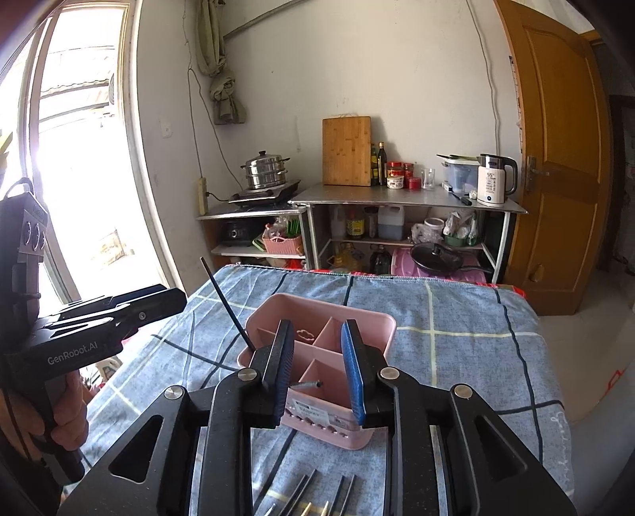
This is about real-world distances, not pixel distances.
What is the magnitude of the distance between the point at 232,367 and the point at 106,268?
152.23 inches

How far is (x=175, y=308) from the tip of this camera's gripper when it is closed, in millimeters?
101

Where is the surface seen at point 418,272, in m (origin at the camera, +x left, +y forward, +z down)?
(-0.542, 1.218, 0.034)

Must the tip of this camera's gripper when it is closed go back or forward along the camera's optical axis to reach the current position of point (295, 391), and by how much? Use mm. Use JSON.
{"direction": "forward", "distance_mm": 71}

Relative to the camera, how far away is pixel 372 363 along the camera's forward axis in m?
0.087

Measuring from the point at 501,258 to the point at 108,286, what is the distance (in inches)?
146.83

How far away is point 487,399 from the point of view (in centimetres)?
23.2

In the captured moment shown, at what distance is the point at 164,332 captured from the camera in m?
0.435

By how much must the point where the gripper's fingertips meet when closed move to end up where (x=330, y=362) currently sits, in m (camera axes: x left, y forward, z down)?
(-0.013, 0.099, 0.059)

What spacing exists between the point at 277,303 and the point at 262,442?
18.1cm

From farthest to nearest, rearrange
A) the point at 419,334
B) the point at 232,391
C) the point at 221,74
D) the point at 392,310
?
the point at 221,74, the point at 392,310, the point at 419,334, the point at 232,391

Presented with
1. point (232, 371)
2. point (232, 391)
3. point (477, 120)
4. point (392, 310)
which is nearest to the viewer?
point (232, 391)

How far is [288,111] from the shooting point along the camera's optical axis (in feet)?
4.527

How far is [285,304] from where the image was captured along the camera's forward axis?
0.286 meters

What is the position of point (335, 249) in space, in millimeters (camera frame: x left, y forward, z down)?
(-128, 1612, -115)

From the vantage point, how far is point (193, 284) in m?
1.437

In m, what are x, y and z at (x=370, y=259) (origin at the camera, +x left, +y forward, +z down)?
(-0.373, 1.629, -0.048)

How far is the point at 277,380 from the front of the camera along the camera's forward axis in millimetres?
80

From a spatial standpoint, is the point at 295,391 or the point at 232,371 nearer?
the point at 295,391

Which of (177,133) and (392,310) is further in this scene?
(177,133)

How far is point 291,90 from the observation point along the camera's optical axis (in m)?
1.298

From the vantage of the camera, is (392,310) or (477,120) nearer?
(392,310)

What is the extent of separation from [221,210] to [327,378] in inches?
54.03

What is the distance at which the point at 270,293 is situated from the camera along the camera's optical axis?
1.761 feet

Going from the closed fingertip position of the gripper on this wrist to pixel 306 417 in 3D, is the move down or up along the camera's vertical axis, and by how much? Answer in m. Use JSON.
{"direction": "down", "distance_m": 0.128}

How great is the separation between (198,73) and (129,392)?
1.749m

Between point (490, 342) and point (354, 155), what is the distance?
1300mm
